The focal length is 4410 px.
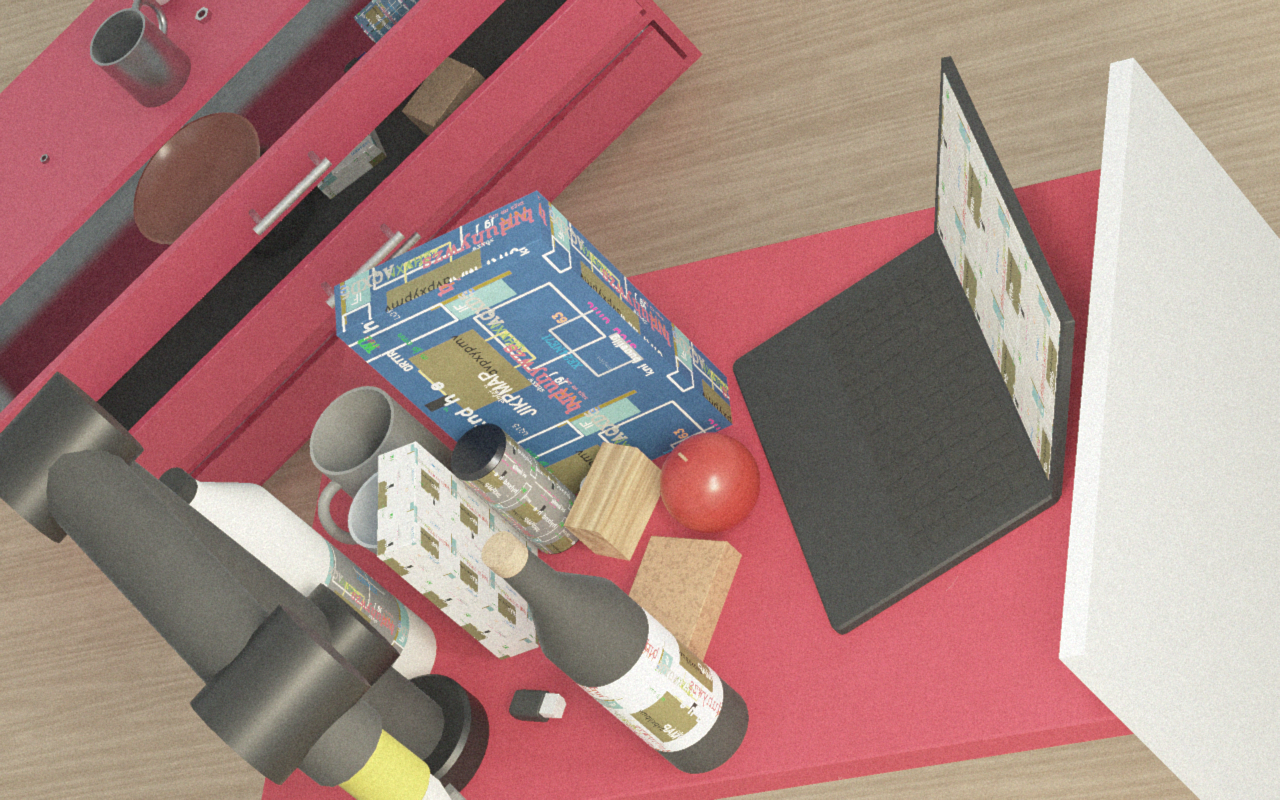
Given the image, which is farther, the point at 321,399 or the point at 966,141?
the point at 321,399

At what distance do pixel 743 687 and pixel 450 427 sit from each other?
0.332m

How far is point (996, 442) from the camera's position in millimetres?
3430

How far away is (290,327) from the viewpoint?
15.894ft

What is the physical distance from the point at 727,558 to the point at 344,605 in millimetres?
307

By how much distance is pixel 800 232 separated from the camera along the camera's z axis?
16.276 feet

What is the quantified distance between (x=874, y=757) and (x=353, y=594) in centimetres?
47.6

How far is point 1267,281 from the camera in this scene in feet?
11.712

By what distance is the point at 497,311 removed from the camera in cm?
346.6

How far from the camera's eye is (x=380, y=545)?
348.7 centimetres

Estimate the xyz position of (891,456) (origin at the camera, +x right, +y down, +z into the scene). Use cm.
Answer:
(19.8, 4.5, 348.0)

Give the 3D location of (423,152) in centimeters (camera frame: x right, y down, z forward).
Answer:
(-23.6, -26.9, 480.4)

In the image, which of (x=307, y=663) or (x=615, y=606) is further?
(x=615, y=606)

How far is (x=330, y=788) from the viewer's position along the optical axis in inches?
143.34

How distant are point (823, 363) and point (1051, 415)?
296 millimetres

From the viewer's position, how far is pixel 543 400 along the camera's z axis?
3559 millimetres

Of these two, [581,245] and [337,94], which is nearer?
[581,245]
